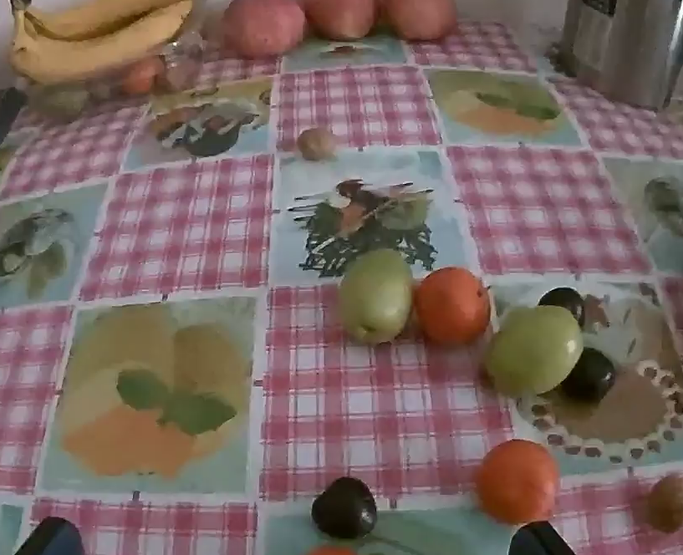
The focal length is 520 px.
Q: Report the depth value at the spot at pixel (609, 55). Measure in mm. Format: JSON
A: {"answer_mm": 409}
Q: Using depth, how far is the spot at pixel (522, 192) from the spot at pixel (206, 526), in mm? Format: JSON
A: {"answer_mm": 289}
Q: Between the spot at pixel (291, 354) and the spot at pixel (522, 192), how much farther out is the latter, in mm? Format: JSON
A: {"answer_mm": 74}
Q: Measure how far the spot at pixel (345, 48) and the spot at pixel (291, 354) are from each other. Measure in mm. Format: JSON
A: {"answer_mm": 357}
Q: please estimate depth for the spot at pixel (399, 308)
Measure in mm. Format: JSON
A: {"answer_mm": 249}
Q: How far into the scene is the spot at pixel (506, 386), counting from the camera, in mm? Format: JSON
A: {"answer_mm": 233}
